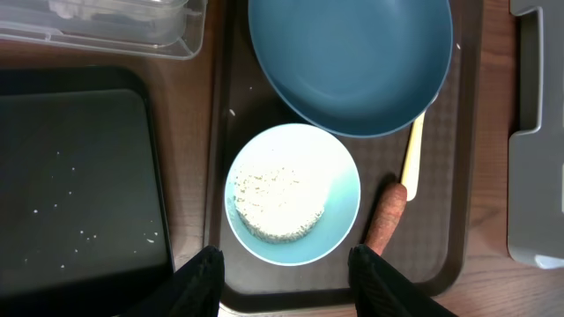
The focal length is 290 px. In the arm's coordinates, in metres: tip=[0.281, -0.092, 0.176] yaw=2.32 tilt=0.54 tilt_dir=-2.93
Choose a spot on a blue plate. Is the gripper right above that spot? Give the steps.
Blue plate: at (353, 55)
Spot straight below the gripper: (230, 200)
Gap right in the image ≈ 0.131 m
Gap up in the image ≈ 0.145 m
Image right, in the arm's axes = (cos(yaw), sin(yaw)) = (cos(2.32), sin(2.32)) = (-0.681, 0.732)
Image up, in the arm's axes = (-sin(yaw), cos(yaw)) = (-0.732, -0.681)
Move = gap right * image right + gap up * image up = 0.131 * (-0.681, 0.732) + 0.145 * (-0.732, -0.681) = (-0.195, -0.003) m
Target = tip + move = (0.281, -0.092) + (-0.195, -0.003) = (0.086, -0.095) m
Length of the move = sqrt((-0.195)^2 + (-0.003)^2) = 0.195 m
Lined up (within 0.02 m)? 0.195 >= 0.02, so no
